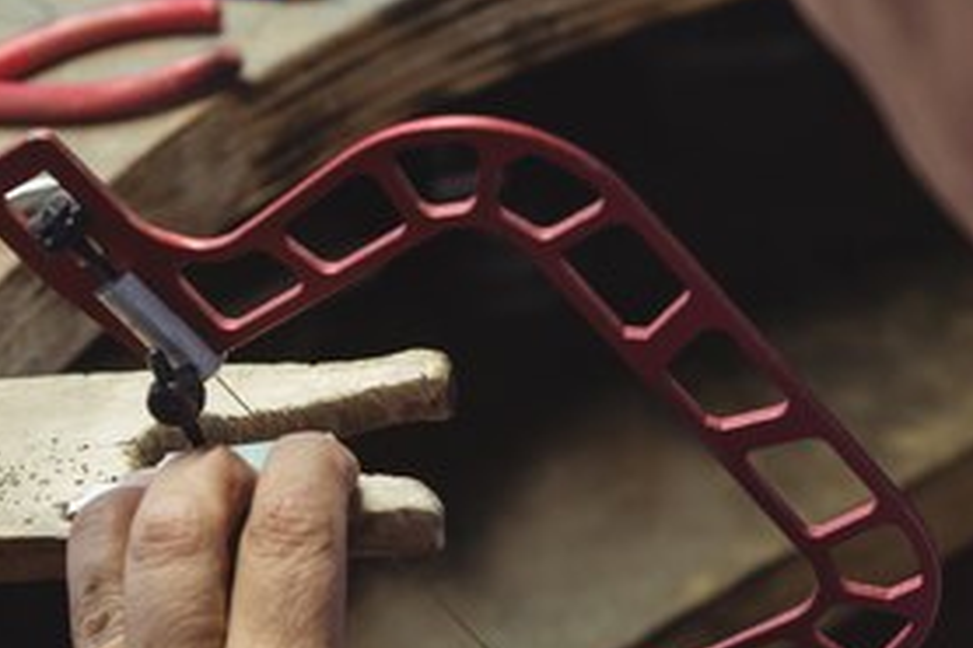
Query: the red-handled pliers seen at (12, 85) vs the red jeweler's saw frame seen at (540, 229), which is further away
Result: The red-handled pliers
